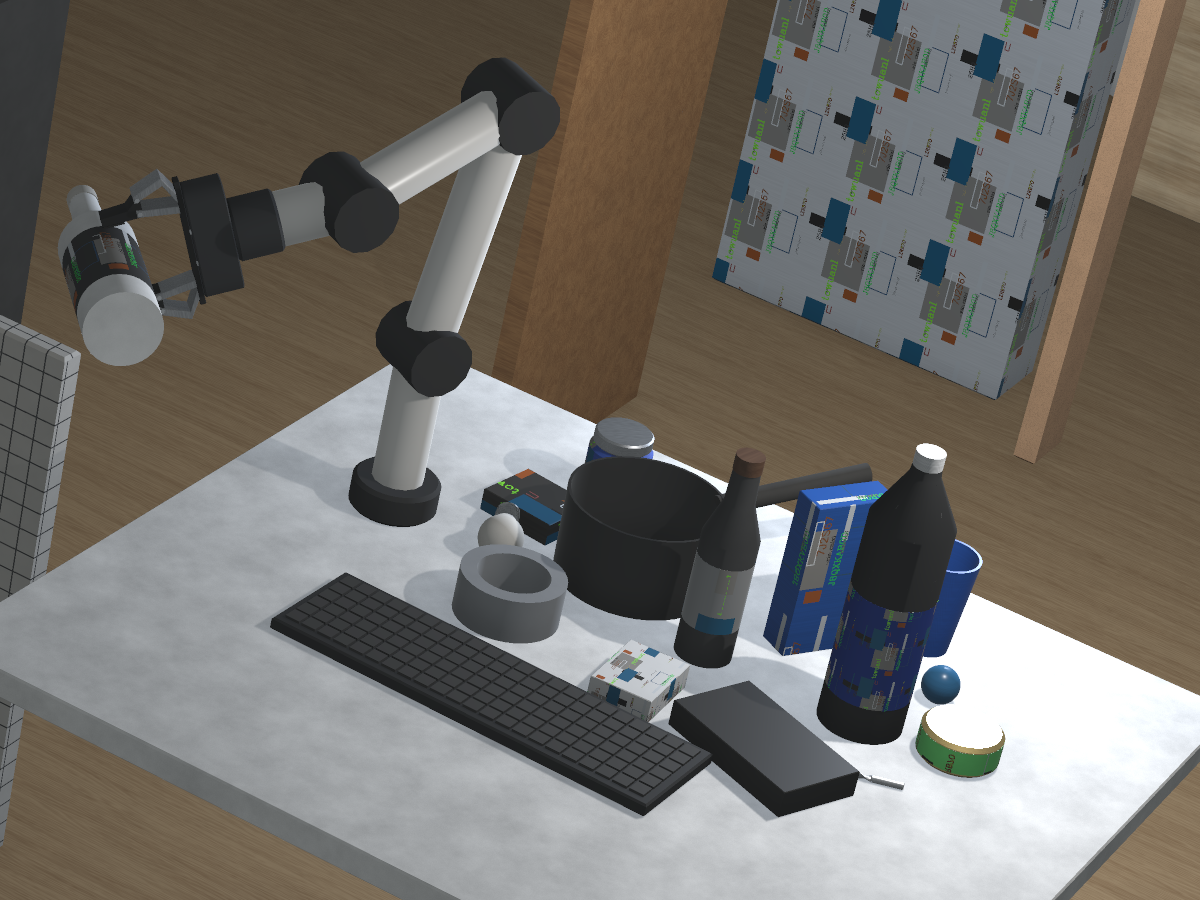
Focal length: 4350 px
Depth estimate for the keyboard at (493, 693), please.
421 cm.
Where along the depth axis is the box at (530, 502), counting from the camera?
453 cm.
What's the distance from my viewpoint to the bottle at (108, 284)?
404 cm.
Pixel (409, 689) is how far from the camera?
420 cm.
